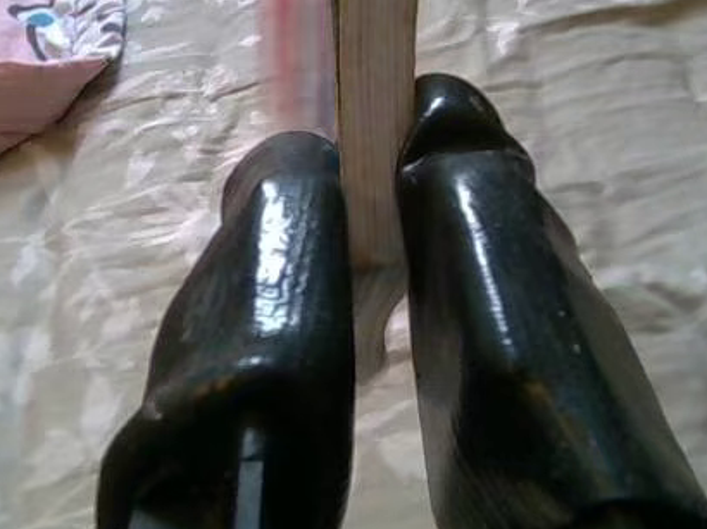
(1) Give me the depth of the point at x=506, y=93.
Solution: 61.6 centimetres.
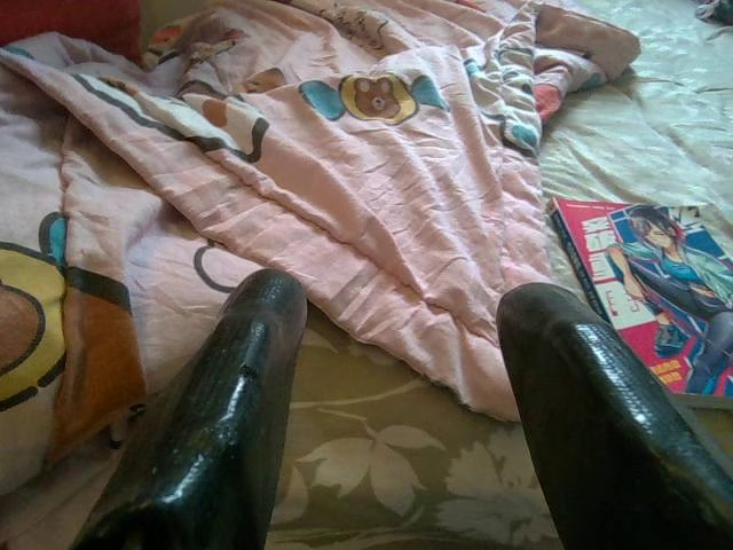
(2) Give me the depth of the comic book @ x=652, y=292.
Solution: 36.7 centimetres.
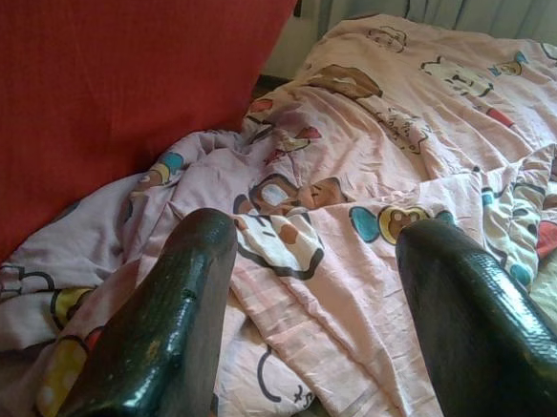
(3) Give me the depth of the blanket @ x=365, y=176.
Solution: 61.3 centimetres.
